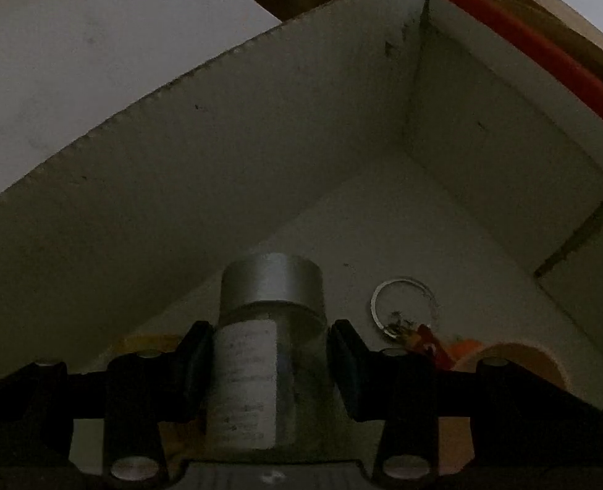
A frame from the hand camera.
In this picture, how far from the camera is pixel [130, 219]?
14.5 cm.
Between pixel [355, 314] and pixel [248, 33], how far is it?
21.0 cm.
Tell me the distance from the viewpoint to pixel [33, 260].
12.6 cm.
What's the range from the camera to pixel [380, 99]?
19.5 cm.
I'm wondering how far pixel [33, 260] is from pixel [130, 219].
3.5 cm.
Is pixel [428, 141] more than 10 cm from where the picture was taken?
Yes.
Check if pixel [248, 33] is closer to camera than pixel [102, 288].
No.
